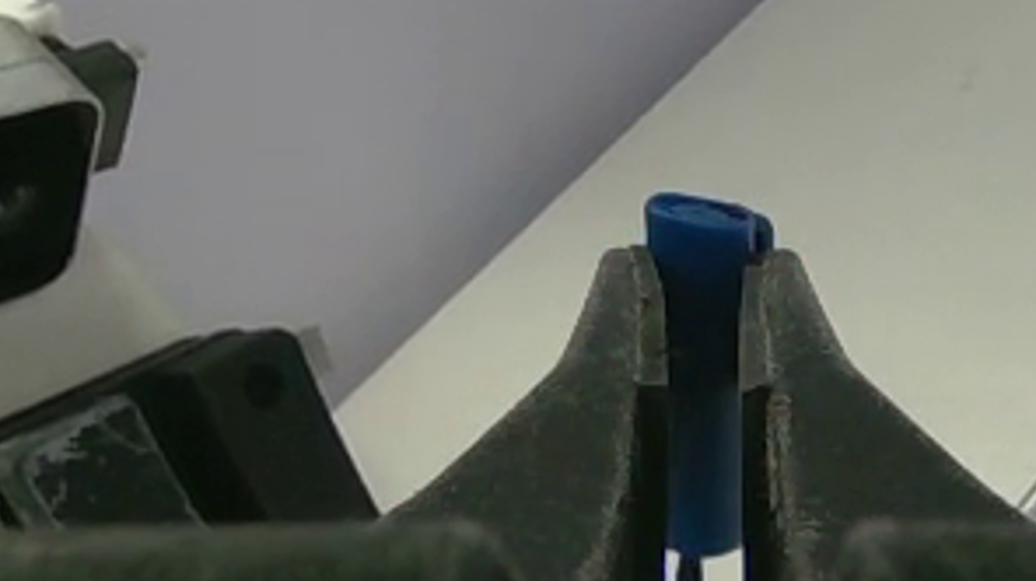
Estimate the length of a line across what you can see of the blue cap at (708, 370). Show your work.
Real size ≈ 3.5 cm
Edge pixels: (708, 201), (708, 554)
Size in the image = 554 - 201 = 353 px
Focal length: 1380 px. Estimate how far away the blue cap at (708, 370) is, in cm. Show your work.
Depth = focal length · real size / size in the image = 1380 · 3.5 / 353 = 13.7 cm
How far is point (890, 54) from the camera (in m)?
0.774
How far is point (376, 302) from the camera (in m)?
0.837
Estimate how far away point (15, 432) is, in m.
0.199
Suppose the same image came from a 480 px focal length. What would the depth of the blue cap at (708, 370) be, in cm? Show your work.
Depth = focal length · real size / size in the image = 480 · 3.5 / 353 = 4.8 cm
